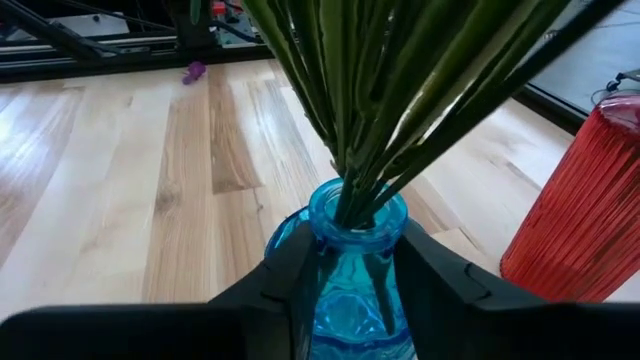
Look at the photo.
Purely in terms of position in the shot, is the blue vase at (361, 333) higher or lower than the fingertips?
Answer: lower
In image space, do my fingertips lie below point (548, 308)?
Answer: no
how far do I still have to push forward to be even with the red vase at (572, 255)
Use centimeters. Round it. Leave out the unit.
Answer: 4
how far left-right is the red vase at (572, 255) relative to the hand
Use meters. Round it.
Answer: right: 0.11
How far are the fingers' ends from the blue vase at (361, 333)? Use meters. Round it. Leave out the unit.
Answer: 0.03
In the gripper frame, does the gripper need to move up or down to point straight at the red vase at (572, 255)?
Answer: down
